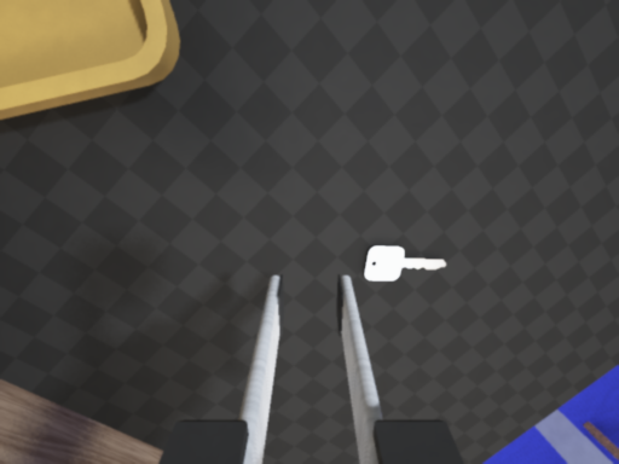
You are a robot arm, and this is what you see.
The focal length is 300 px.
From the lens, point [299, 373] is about 22.9 cm away.
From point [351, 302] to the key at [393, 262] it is 11.2 cm.
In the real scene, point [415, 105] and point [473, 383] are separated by 24.2 cm, point to point.
